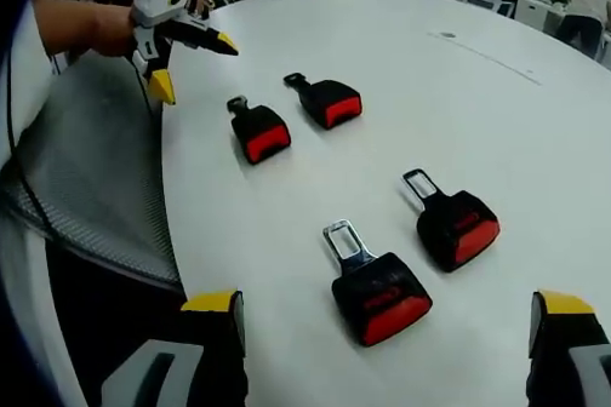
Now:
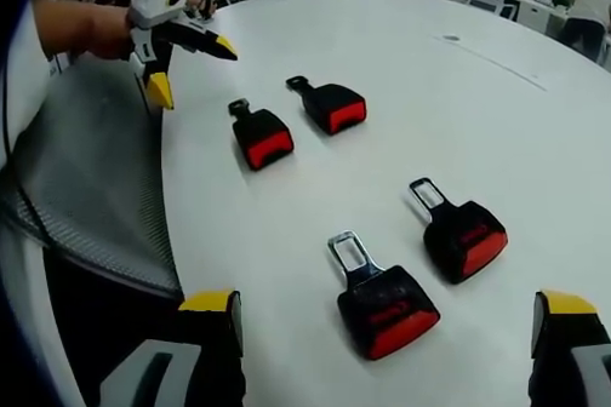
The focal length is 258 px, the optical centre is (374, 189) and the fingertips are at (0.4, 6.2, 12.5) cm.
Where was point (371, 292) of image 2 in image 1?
[365, 279]
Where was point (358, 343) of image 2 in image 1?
[352, 329]
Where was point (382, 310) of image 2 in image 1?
[375, 296]
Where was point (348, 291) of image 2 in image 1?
[342, 277]
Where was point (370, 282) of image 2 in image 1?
[363, 269]
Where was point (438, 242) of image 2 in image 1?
[430, 230]
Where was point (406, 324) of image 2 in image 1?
[399, 309]
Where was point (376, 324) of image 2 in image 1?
[369, 309]
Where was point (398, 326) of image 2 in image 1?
[390, 311]
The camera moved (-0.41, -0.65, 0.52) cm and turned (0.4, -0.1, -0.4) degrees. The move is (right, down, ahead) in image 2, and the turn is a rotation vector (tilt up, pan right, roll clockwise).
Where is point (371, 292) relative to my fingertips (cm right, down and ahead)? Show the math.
Same point in image 1: (365, 279)
Lens distortion: too large to triangulate
Estimated depth ≈ 14.8 cm
Right of the camera ≈ -0.2 cm
Down from the camera ≈ 6.3 cm
Offset = (right, down, depth) - fingertips = (-0.2, 6.3, 14.8) - (0.4, 6.2, 12.5) = (-0.6, 0.1, 2.3) cm
Between the fingers? no
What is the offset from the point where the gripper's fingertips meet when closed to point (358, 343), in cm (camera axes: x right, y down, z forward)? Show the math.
Same point in image 1: (352, 329)
Lens distortion: too large to triangulate
Estimated depth ≈ 13.7 cm
Right of the camera ≈ -1.0 cm
Down from the camera ≈ 9.5 cm
Offset = (right, down, depth) - fingertips = (-1.0, 9.5, 13.7) - (0.4, 6.2, 12.5) = (-1.4, 3.3, 1.2) cm
Between the fingers? no
